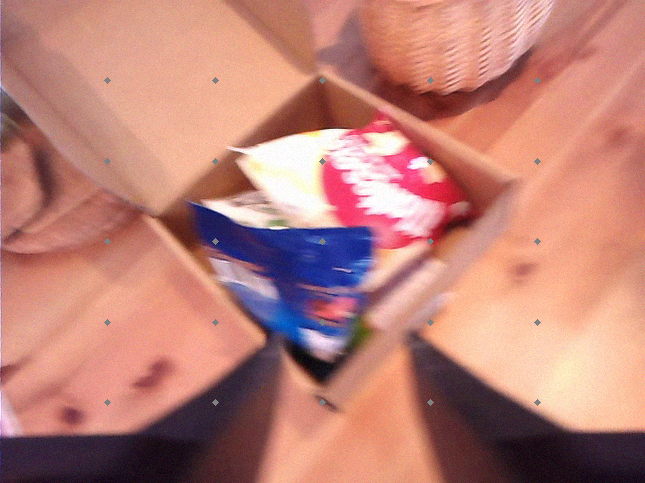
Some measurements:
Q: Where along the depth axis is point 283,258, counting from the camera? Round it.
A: Around 10 in.
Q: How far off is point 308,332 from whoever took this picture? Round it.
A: Around 11 in.
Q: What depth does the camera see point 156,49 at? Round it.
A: Around 16 in.
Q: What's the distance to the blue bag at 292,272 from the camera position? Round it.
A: Around 10 in.
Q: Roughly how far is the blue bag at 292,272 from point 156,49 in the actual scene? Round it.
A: Around 11 in.
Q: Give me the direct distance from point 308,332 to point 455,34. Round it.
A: Around 11 in.
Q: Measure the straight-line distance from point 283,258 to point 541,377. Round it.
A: Around 8 in.
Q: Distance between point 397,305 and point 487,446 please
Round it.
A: Around 10 in.
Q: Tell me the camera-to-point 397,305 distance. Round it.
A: Around 13 in.
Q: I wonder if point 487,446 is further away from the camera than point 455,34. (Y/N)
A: N.
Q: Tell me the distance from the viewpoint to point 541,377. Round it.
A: Around 12 in.
